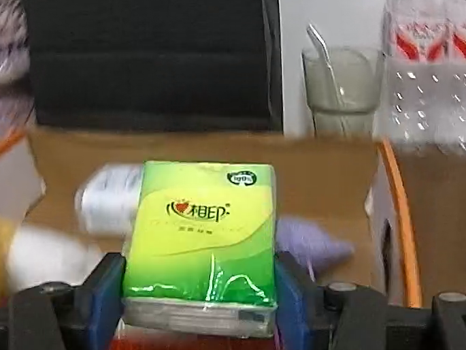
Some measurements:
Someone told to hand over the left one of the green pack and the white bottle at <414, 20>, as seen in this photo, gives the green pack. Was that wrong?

no

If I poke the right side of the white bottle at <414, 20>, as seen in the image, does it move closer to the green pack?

yes

